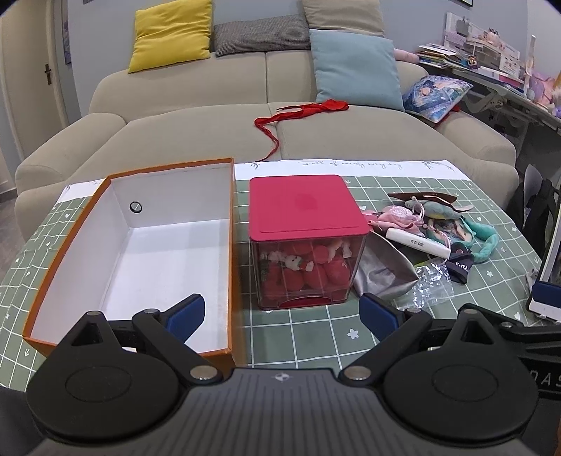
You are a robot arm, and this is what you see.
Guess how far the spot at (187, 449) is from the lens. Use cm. 3.4 cm, roughly.
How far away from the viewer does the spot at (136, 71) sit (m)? 1.001 m from the camera.
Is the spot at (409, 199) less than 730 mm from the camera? yes
